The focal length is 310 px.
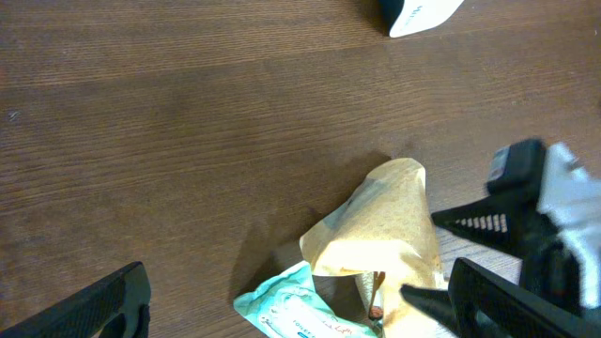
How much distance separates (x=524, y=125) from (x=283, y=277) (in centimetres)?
37.4

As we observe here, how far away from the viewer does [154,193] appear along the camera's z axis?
0.933ft

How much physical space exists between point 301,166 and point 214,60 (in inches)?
5.57

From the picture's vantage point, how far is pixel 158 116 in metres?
0.293

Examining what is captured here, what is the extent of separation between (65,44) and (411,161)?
353mm

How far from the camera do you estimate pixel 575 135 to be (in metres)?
0.423

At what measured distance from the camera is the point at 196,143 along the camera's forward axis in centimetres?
29.9

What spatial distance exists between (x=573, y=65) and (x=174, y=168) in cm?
55.7

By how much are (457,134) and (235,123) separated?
268 millimetres

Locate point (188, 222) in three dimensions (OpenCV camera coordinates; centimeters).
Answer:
(-10.7, 5.1, 28.8)

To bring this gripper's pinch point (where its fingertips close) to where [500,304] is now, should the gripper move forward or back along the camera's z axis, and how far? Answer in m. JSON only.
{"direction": "back", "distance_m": 0.024}

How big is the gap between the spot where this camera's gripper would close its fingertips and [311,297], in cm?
18.5

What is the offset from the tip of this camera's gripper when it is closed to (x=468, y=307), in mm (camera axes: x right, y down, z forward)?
(48, 5, -11)

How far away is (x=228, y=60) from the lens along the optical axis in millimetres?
316

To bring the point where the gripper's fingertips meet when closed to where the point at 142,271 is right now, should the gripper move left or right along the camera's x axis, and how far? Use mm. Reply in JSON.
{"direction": "left", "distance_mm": 48}

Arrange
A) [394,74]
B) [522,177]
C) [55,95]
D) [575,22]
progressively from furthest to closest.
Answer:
[575,22]
[394,74]
[55,95]
[522,177]

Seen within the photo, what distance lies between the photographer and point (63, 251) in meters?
0.261

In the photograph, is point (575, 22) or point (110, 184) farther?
point (575, 22)

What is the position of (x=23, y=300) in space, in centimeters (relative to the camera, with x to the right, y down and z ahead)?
(-23.1, 10.9, 25.1)

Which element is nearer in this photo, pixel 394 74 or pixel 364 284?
pixel 364 284

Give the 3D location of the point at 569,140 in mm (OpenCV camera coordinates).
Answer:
(373, -41, 419)

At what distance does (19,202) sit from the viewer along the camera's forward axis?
25.8 centimetres

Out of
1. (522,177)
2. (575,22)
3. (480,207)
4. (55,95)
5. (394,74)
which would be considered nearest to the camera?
(522,177)

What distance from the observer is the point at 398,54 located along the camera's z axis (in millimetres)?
367

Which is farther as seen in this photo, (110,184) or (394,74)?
(394,74)

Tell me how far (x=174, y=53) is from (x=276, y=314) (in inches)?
10.47

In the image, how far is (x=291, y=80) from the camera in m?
0.330
